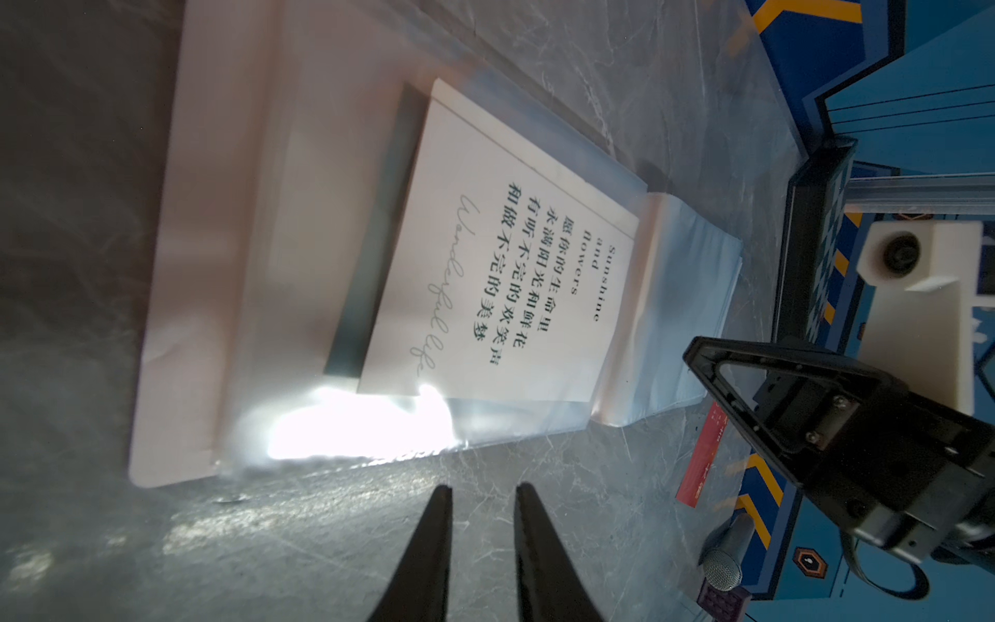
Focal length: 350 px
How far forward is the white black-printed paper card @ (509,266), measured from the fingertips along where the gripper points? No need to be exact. 7 cm
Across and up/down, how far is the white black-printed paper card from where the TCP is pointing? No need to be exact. right 1 cm, then up 4 cm
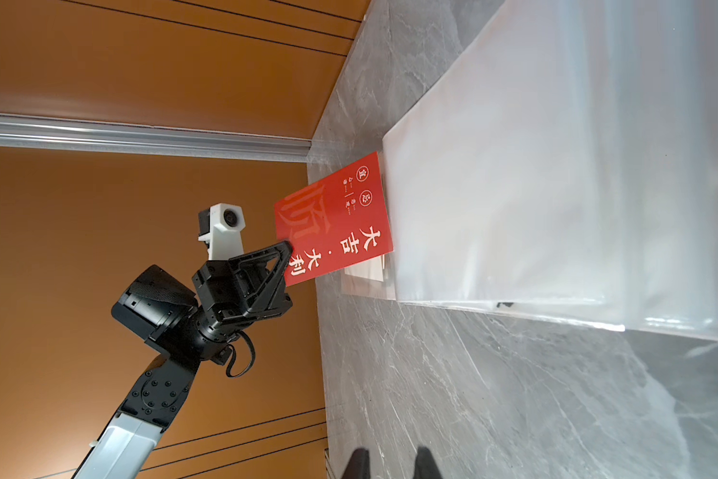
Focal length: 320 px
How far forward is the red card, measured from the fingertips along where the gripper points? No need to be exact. 26 cm
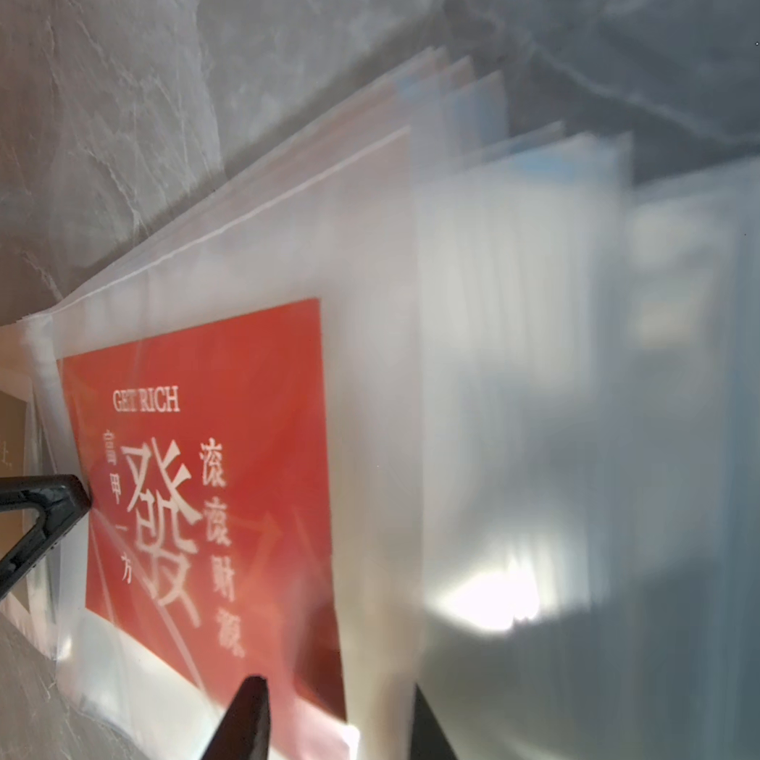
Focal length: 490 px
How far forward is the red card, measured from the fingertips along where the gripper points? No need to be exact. 5 cm
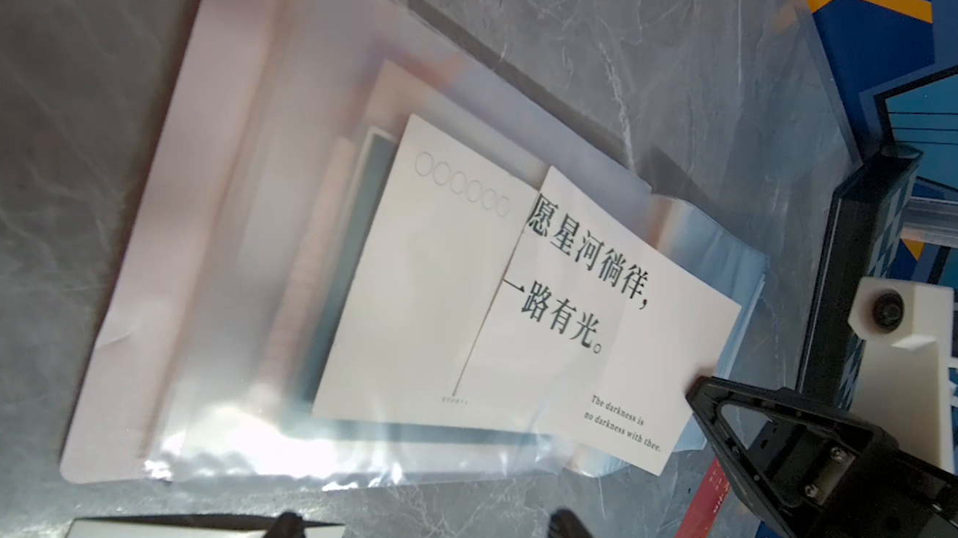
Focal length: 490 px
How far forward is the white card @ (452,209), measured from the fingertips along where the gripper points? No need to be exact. 9 cm
